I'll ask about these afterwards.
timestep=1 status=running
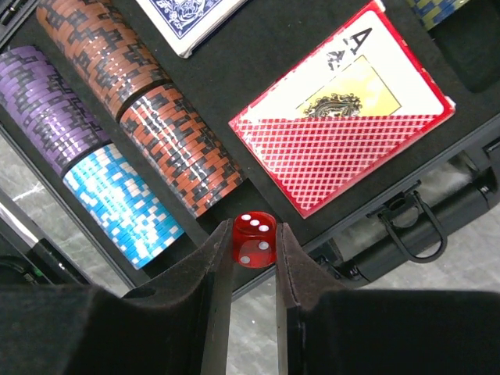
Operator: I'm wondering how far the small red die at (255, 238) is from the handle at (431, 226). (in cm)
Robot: 12.6 centimeters
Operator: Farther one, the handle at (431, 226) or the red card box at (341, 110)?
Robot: the handle
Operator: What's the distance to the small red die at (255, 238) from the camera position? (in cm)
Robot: 14.4 centimeters
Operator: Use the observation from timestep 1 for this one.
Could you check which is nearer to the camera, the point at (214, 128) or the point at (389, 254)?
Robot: the point at (214, 128)
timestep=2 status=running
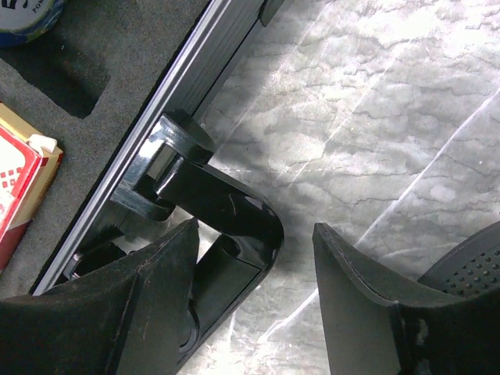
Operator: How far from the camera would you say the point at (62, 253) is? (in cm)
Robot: 12.6 centimeters
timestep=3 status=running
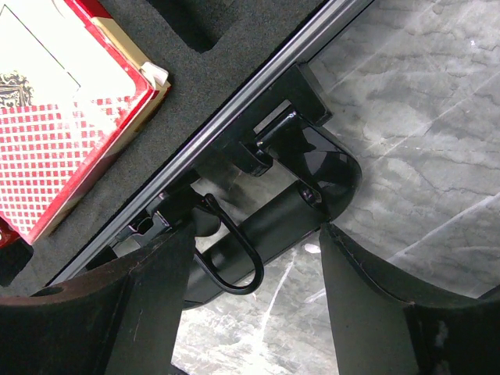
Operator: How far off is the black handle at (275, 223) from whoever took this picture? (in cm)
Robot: 14.5 centimeters
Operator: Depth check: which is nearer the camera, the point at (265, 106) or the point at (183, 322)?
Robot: the point at (265, 106)
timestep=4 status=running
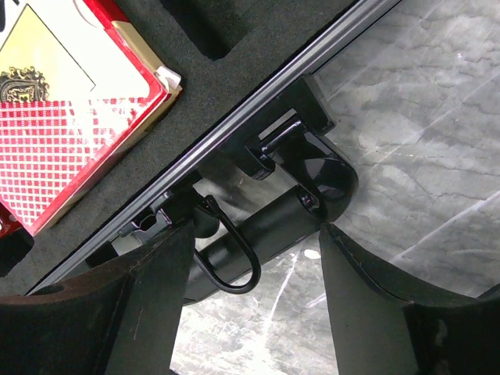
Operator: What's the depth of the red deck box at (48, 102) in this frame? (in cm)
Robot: 11.4 centimeters
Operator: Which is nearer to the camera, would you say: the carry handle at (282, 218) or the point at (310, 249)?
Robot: the carry handle at (282, 218)
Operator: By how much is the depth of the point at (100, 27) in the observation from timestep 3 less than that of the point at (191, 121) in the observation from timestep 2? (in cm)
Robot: 2.2 centimeters
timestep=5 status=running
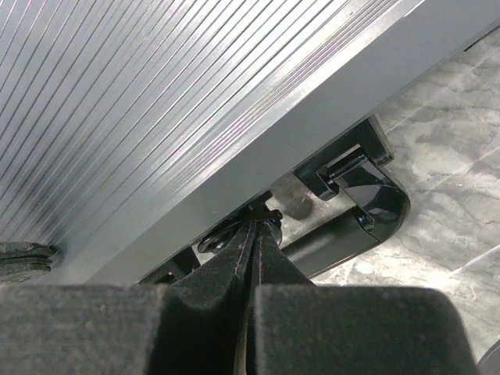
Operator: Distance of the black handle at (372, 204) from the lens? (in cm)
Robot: 14.8 centimeters
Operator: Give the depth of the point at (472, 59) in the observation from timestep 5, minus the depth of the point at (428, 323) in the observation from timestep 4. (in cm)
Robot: 9.5 centimeters
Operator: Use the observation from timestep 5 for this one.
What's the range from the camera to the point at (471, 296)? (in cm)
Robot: 16.6 centimeters
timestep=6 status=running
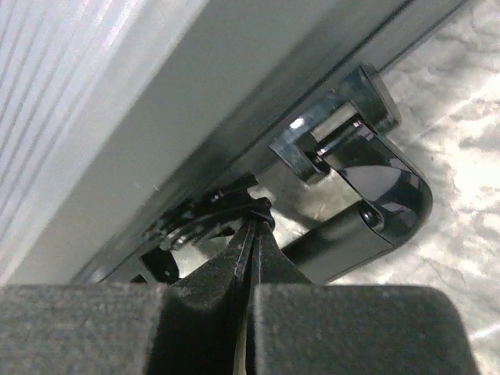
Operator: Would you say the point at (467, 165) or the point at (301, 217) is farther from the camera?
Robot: the point at (301, 217)
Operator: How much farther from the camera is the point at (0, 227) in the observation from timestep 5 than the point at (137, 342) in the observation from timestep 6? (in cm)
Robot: 11.3 centimeters
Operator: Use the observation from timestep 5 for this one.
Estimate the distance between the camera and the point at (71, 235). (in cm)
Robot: 13.2 centimeters
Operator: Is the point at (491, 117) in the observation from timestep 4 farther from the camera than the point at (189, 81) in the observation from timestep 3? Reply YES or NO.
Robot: YES
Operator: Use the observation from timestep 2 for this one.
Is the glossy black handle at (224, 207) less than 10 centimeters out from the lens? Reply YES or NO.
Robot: NO
